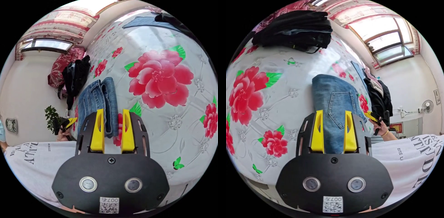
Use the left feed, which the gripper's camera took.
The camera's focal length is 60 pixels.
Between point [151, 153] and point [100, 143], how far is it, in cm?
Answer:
About 15.2 cm.
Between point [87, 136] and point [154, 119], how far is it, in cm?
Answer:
About 15.2 cm.
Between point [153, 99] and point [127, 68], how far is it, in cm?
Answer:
About 15.8 cm.
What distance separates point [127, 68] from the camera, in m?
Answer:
Looks like 0.208 m.
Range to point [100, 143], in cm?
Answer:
Estimated at 6.4 cm.
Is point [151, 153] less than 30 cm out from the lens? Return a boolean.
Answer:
True
